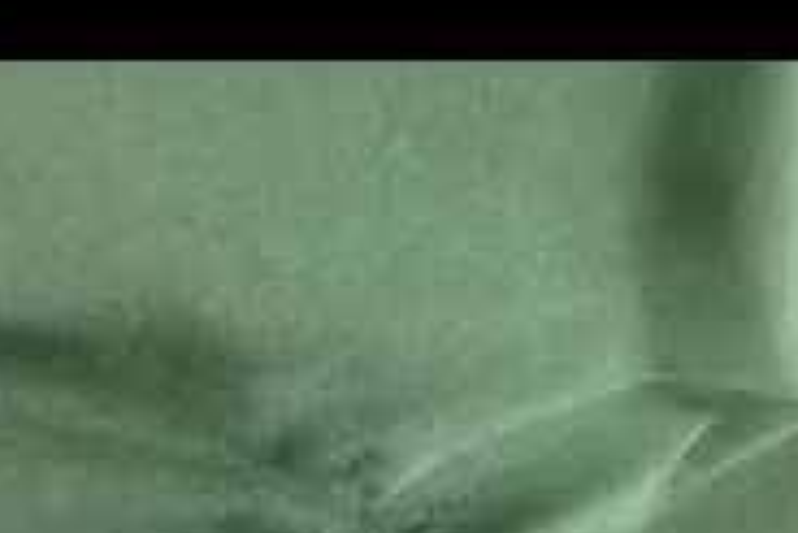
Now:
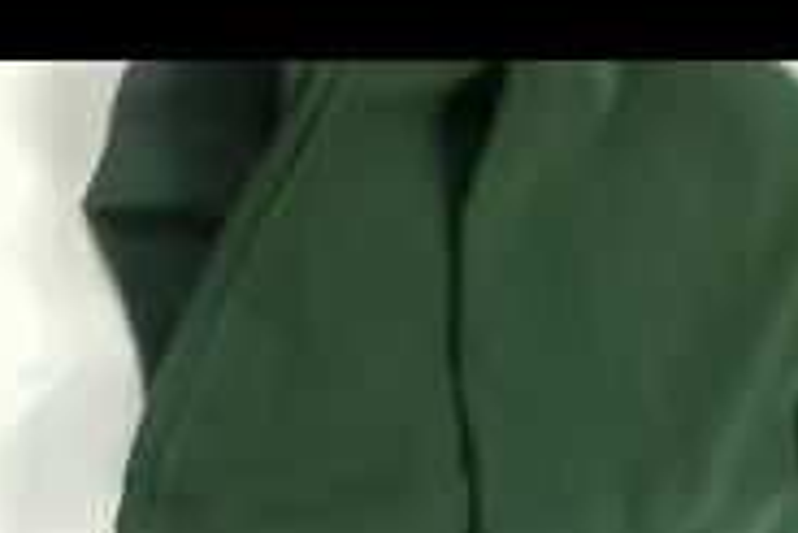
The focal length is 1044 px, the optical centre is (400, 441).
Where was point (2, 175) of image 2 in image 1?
out of view
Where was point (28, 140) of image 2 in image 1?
out of view
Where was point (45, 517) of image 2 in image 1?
out of view
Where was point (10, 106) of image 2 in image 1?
out of view
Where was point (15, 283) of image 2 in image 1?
out of view
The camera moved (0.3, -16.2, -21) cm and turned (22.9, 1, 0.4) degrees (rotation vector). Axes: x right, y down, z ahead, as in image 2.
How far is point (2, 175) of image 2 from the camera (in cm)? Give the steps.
In image 1: out of view, so can't triangulate
Depth: about 21.0 cm
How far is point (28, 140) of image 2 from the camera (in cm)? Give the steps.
In image 1: out of view, so can't triangulate
Depth: about 21.1 cm
